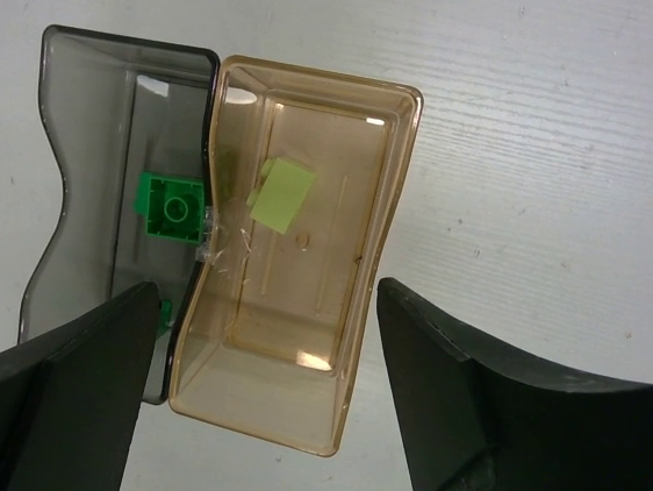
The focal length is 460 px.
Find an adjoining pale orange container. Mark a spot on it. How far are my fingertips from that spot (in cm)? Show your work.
Where the fingertips would meet: pixel (267, 289), depth ≈ 14.9 cm
Adjoining pale orange container: pixel (270, 340), depth ≈ 26.6 cm
Ahead = object depth - fingertip depth = 26.6 - 14.9 = 11.7 cm
Right of the fingertips ≈ -0.3 cm
Down from the fingertips ≈ 4.4 cm
Distance = √(ahead² + right² + down²) = √(11.7² + (-0.3)² + 4.4²) = 12.5 cm
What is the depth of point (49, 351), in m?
0.089
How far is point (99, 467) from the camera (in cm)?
10.1
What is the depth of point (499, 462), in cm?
6.6
